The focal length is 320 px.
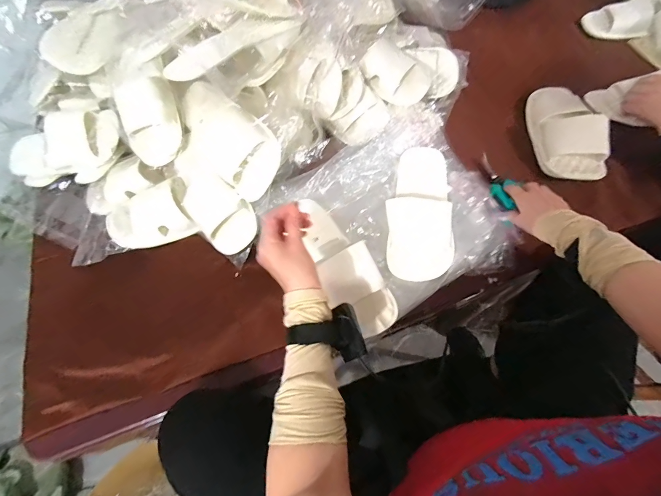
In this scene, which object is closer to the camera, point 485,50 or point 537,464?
point 537,464

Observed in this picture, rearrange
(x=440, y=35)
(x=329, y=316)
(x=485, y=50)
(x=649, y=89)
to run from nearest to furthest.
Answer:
(x=329, y=316), (x=649, y=89), (x=440, y=35), (x=485, y=50)

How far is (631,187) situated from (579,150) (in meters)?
0.12

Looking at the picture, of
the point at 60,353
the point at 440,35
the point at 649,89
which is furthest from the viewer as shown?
the point at 440,35

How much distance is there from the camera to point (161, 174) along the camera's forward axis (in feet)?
1.96

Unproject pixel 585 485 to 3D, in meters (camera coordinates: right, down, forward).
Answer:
(0.172, 0.160, 0.215)

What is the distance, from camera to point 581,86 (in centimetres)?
85.8

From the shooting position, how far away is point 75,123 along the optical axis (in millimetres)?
643

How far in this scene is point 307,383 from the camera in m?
0.34

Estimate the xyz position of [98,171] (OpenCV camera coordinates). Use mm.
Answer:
(-465, -153, 642)

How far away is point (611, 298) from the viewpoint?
0.40m

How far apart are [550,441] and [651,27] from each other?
1.05 metres

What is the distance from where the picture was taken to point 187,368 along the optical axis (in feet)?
1.65

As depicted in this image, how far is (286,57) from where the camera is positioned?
0.55 meters

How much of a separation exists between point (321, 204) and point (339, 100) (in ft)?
0.67

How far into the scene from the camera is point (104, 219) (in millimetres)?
598

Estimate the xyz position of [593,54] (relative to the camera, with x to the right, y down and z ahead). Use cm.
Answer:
(68.2, -50.2, 83.1)

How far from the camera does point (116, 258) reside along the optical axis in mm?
580

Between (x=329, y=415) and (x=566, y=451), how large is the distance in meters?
0.20

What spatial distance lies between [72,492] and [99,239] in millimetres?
1014

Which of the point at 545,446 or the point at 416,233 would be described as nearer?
the point at 545,446

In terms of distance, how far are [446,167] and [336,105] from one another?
0.804ft

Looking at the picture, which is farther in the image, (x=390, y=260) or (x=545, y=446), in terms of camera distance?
(x=390, y=260)
